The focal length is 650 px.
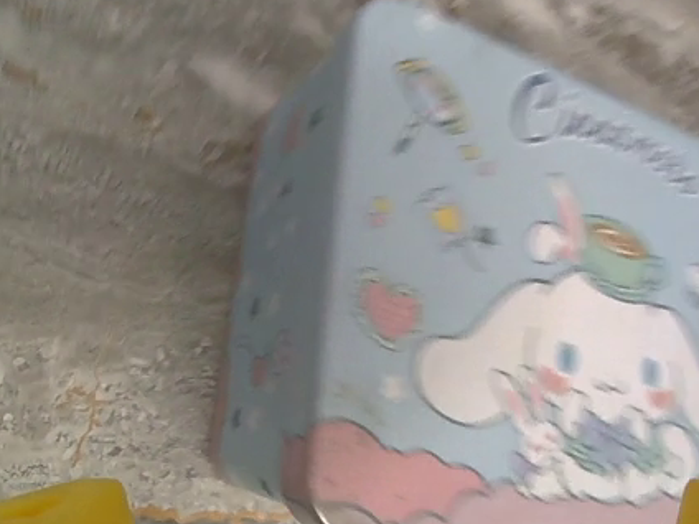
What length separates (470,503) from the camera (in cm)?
14.6

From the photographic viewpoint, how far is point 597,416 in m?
0.172

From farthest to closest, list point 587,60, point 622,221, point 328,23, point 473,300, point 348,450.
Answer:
1. point 587,60
2. point 328,23
3. point 622,221
4. point 473,300
5. point 348,450

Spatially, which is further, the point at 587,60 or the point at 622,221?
the point at 587,60

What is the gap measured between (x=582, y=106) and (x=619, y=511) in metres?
0.115

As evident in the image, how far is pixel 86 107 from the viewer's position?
192 mm

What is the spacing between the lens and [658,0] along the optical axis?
0.357m

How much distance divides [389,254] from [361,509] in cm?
5.5

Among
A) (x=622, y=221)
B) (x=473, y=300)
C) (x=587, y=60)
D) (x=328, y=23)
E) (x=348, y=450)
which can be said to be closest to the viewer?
(x=348, y=450)

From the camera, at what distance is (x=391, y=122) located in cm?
15.2

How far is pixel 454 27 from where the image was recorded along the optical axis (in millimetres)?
167

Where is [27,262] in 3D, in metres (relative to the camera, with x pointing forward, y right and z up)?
(0.177, -0.086, 0.000)

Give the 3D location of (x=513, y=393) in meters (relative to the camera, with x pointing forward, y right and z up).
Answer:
(0.158, 0.041, -0.033)

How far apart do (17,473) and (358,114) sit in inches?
4.95

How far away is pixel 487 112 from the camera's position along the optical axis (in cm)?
16.8

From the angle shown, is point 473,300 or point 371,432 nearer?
point 371,432

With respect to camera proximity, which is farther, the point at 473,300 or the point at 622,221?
the point at 622,221

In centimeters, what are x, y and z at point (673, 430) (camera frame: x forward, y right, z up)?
(18.6, 9.7, -5.0)

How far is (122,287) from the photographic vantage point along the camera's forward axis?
189 millimetres

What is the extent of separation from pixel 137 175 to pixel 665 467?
0.177 meters

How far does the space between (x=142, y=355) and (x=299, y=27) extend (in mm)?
126

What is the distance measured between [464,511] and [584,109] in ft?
0.393

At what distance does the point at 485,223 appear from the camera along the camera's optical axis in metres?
0.162
